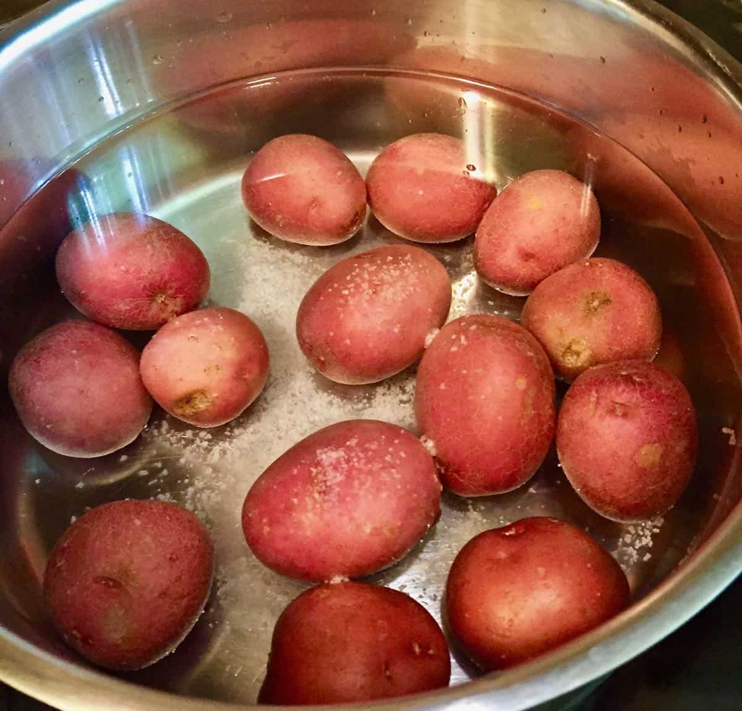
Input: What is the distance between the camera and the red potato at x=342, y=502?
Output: 355 mm
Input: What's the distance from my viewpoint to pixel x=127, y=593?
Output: 352 mm
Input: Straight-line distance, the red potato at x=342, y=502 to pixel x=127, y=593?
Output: 71 mm
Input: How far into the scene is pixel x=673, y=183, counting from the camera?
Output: 458 mm
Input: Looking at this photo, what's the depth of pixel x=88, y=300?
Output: 422 mm
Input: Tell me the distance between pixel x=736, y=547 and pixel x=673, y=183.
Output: 197 mm
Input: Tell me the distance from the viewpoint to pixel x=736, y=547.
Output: 302 mm
